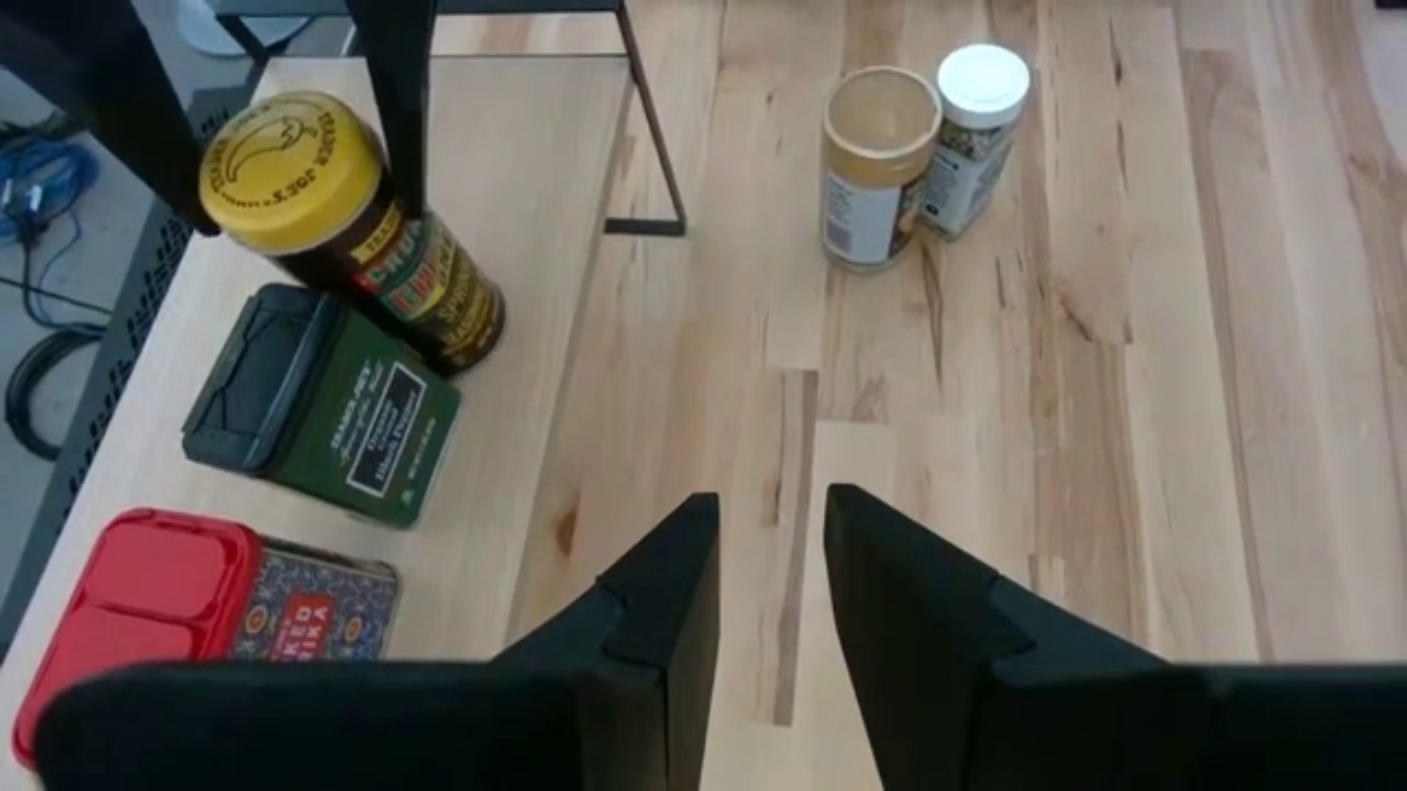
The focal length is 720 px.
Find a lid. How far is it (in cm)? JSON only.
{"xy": [291, 163], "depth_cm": 19.3}
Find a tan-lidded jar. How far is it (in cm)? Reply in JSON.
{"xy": [882, 121], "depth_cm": 35.3}
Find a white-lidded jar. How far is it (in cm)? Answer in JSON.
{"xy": [983, 73], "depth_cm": 35.6}
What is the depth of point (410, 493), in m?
0.257
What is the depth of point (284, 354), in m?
0.204
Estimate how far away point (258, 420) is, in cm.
19.8
